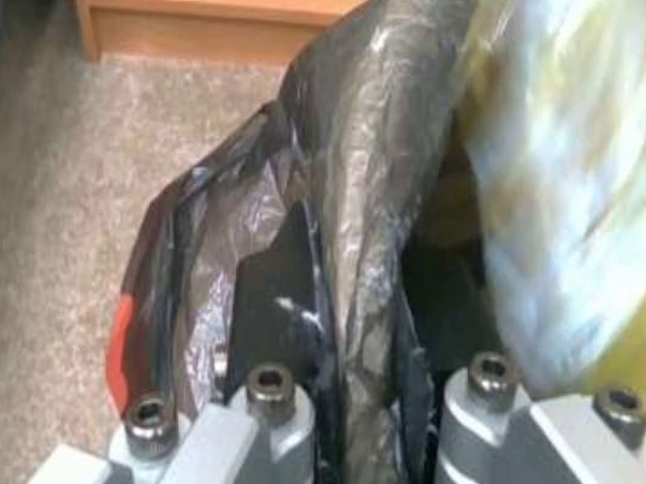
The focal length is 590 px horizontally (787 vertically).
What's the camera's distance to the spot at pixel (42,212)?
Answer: 53.3 cm or so.
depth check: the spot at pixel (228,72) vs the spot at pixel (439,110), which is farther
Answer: Probably the spot at pixel (228,72).
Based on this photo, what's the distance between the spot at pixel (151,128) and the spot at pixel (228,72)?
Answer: approx 10.3 cm
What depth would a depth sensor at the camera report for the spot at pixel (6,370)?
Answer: Approximately 45.5 cm.
